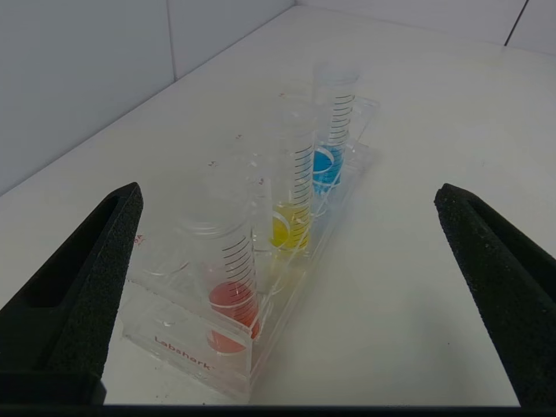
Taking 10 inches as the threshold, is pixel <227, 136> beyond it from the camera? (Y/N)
Y

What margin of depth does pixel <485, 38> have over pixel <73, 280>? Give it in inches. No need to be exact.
23

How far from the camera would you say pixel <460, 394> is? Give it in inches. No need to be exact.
9

